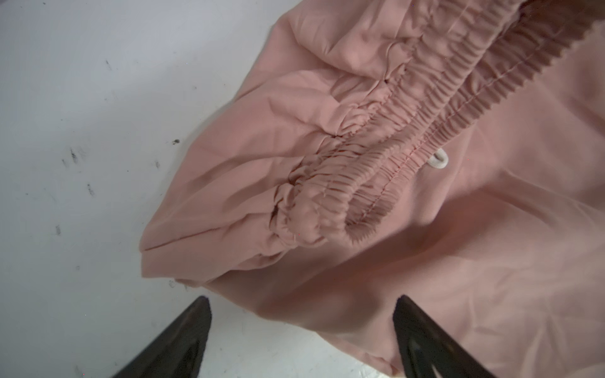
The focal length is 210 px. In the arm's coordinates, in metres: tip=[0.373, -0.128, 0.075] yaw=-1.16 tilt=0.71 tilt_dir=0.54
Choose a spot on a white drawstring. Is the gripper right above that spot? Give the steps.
White drawstring: pixel (439, 161)
Going straight down, the gripper lands at: (308, 280)
Offset right in the picture ≈ 0.085 m
Offset up in the picture ≈ 0.071 m
Picture right, in the arm's axes = (cos(yaw), sin(yaw)) = (cos(-1.16), sin(-1.16)) = (0.399, -0.917)
Picture up, in the arm's axes = (-sin(yaw), cos(yaw)) = (0.917, 0.399)
Move = offset right × picture right + offset up × picture up = 0.085 × (0.399, -0.917) + 0.071 × (0.917, 0.399) = (0.099, -0.050) m
Goal = tip + move = (0.373, -0.128) + (0.099, -0.050) = (0.472, -0.178) m
Distance to move = √(0.099² + (-0.050)²) = 0.111 m
Lined up (within 0.02 m)? 0.111 ≥ 0.02, so no
